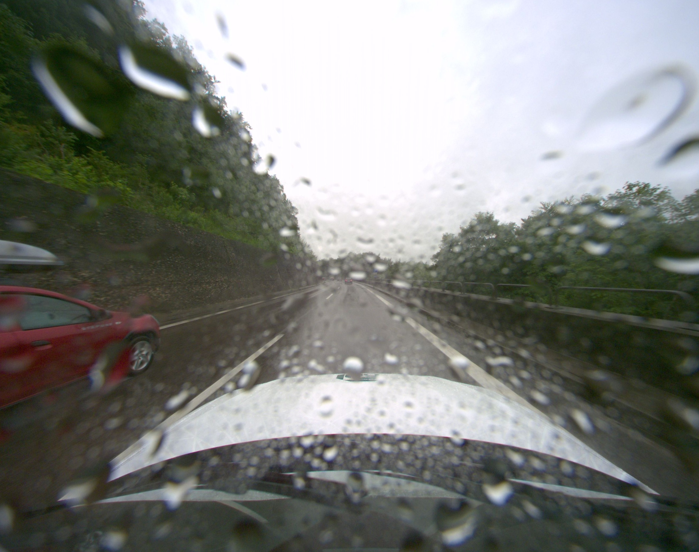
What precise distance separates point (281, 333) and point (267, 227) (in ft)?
113

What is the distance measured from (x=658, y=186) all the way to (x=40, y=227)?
24.7 metres

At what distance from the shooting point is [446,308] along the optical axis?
9.84 meters

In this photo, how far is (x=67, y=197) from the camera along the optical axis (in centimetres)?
773

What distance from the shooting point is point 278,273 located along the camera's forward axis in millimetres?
28347

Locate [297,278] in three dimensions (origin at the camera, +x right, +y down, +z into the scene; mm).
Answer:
(-8111, 496, 37169)

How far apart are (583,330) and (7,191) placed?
12.5 meters

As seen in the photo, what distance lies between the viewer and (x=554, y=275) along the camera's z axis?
29460 millimetres

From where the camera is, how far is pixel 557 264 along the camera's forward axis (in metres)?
24.7

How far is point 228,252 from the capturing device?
17197 millimetres

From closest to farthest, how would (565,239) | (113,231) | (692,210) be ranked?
1. (113,231)
2. (692,210)
3. (565,239)

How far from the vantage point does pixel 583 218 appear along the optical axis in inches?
621

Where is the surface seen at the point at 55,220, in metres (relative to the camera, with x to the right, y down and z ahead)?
(-8.31, -1.47, 7.26)

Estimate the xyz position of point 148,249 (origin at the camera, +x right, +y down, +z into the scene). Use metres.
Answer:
(-8.17, -0.97, 10.39)

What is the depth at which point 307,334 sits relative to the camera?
6968 millimetres

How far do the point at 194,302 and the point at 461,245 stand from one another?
27.6 meters

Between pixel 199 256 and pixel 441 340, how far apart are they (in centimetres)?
1309

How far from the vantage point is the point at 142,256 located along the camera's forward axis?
9.99 meters

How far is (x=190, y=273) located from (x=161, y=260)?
5.83ft

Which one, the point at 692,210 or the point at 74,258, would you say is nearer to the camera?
the point at 74,258

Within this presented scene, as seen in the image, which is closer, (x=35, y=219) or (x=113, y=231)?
(x=35, y=219)

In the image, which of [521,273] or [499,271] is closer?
[499,271]

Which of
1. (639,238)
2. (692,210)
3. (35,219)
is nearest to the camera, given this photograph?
(35,219)
